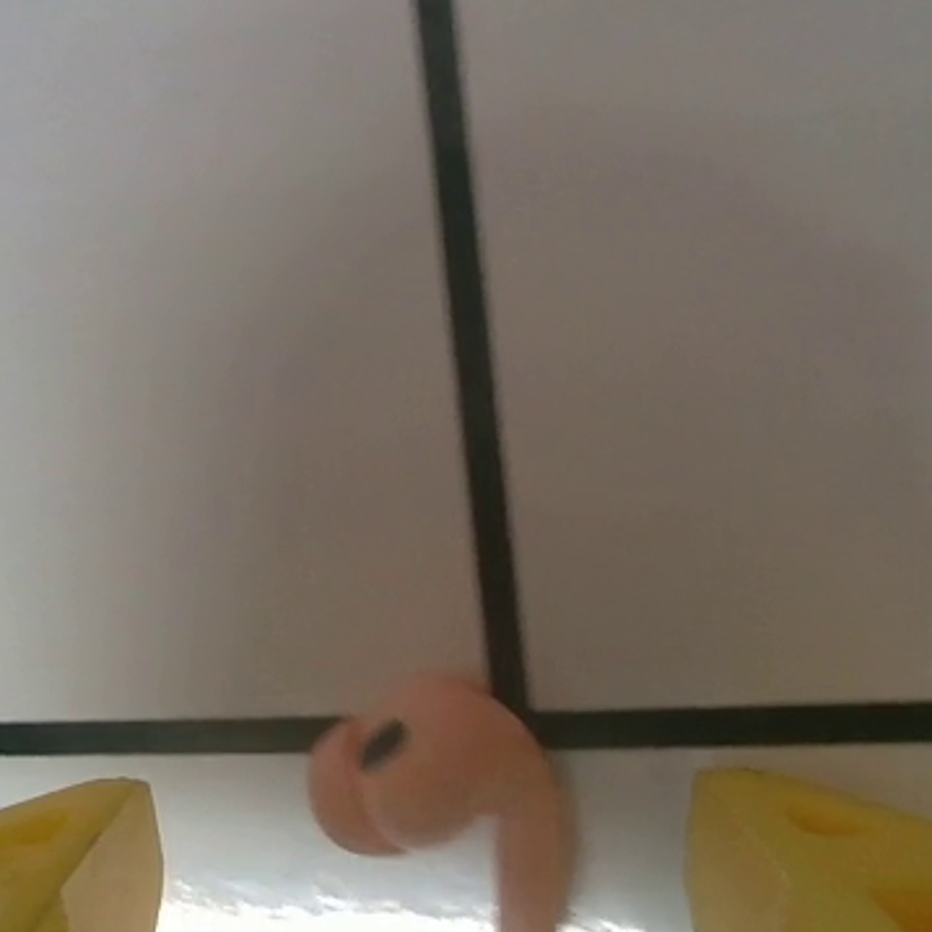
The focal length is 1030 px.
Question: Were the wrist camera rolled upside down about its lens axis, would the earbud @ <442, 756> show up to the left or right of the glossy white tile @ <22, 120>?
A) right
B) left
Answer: B

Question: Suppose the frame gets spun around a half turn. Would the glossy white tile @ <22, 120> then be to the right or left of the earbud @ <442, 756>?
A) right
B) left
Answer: A

